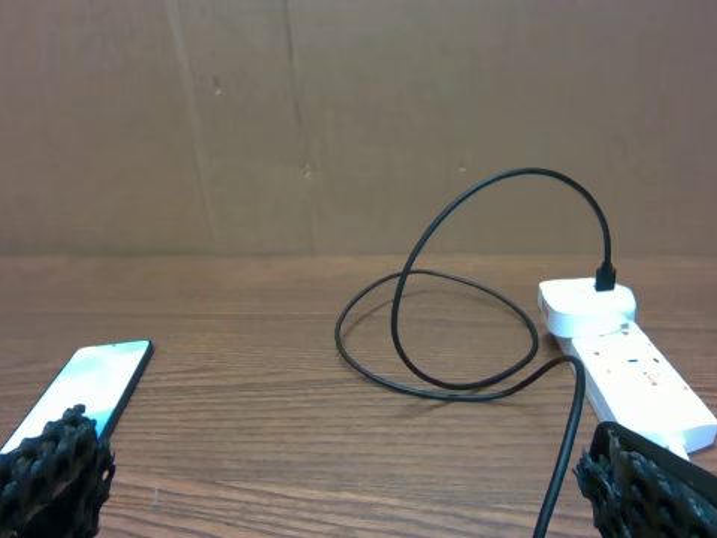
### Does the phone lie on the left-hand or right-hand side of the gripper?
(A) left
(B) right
A

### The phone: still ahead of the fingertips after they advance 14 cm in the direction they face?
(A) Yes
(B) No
A

